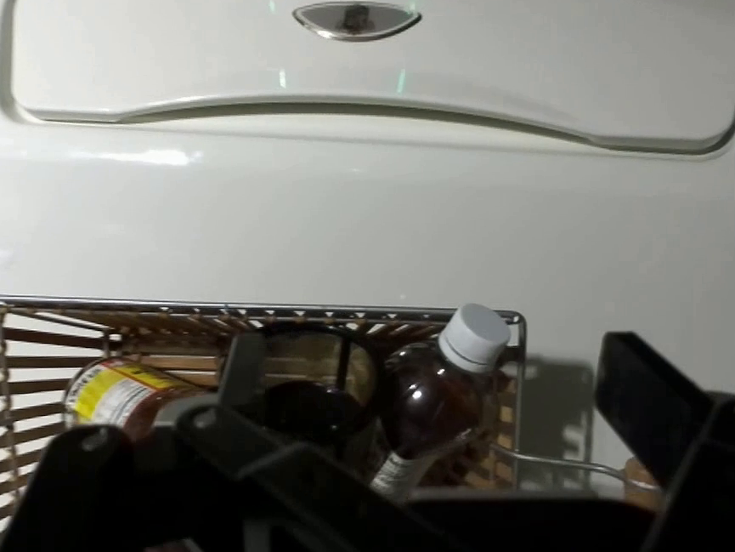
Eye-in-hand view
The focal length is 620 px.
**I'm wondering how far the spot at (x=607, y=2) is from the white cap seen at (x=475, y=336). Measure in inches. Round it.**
Looks like 11 in.

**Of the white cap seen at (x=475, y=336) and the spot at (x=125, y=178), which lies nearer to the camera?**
The white cap seen at (x=475, y=336).

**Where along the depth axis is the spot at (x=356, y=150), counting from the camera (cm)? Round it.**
The spot at (x=356, y=150) sits about 44 cm away.

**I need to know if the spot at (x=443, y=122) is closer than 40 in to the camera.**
yep

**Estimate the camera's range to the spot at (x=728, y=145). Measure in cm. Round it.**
Close to 42 cm.

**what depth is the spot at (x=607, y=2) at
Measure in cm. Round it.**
46 cm or so.

